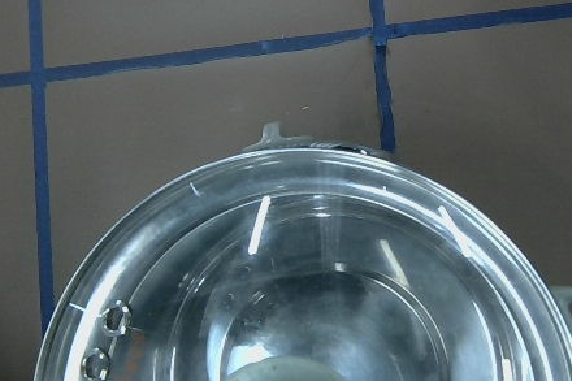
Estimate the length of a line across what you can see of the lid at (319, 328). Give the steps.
Real size ≈ 22.8 cm
Edge pixels: (50, 328), (566, 328)
Size in the image = 566 − 50 = 516 px
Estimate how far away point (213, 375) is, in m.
0.35
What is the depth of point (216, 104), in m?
0.41
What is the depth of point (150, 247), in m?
0.29
